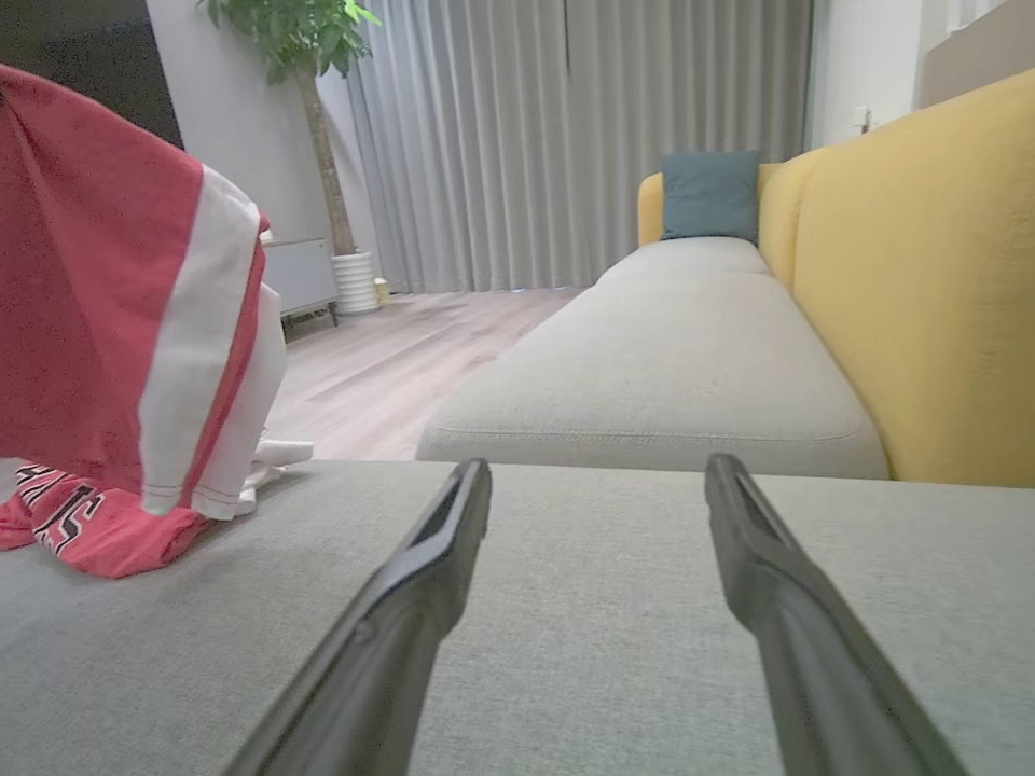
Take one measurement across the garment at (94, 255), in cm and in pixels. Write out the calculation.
Physical size ≈ 19.2 cm
Opposite edges: (36, 459), (132, 125)
Size in pixels = sqrt((132 - 36)^2 + (459 - 125)^2) = 348 px
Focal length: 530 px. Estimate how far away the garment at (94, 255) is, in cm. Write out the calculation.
Distance from the camera = focal length * physical size / size in pixels = 530 * 19.2 / 348 = 29.2 cm
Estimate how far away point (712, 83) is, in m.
3.239
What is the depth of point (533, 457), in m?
0.613
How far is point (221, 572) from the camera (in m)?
0.328
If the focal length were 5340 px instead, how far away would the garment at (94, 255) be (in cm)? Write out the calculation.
Distance from the camera = focal length * physical size / size in pixels = 5340 * 19.2 / 348 = 294.6 cm
